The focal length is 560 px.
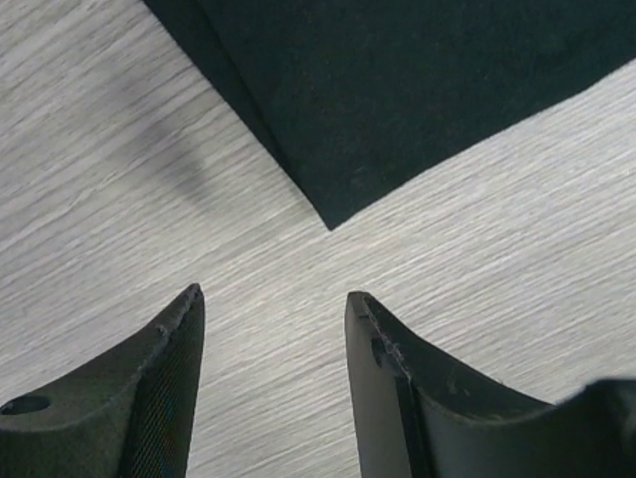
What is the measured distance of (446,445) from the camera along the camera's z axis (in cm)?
6.1

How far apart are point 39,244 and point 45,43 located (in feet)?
0.203

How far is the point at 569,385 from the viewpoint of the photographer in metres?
0.251

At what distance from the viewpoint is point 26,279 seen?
0.172 m

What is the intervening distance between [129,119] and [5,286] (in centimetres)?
7.3

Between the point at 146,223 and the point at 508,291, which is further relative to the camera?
the point at 508,291

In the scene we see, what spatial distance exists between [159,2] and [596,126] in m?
0.130

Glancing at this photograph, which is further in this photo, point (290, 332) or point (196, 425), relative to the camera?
point (196, 425)

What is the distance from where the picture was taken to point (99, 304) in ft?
0.600

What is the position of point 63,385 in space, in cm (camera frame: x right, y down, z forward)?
(-3.9, 2.2, 8.3)

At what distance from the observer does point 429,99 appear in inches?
6.06

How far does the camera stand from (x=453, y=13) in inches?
5.58

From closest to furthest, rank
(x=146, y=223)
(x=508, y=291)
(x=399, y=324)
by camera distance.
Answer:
(x=399, y=324)
(x=146, y=223)
(x=508, y=291)

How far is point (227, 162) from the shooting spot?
0.159 meters

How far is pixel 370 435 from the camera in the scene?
0.106m

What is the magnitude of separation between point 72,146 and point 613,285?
7.69 inches

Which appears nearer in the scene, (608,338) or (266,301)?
(266,301)

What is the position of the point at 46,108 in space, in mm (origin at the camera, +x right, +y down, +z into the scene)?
(-71, -34, 141)

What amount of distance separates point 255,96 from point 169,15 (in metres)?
0.029

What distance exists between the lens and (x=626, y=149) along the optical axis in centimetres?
17.9

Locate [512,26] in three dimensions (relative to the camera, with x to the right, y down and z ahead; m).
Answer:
(0.050, -0.055, 0.146)

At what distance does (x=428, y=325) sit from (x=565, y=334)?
0.060m

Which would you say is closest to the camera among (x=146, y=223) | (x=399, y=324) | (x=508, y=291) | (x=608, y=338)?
(x=399, y=324)
